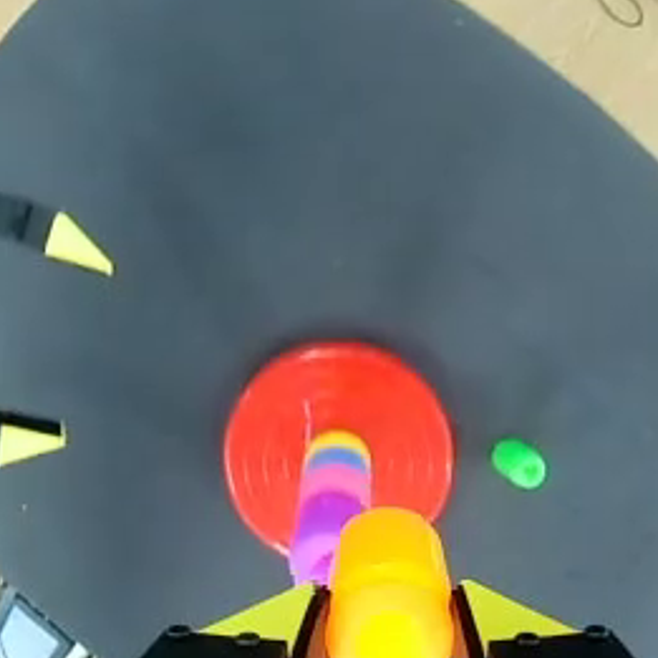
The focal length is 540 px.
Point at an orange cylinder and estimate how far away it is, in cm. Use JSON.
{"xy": [386, 634], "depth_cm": 10.7}
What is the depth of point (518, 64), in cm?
38.2
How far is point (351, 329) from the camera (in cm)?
39.4
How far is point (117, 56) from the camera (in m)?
0.345
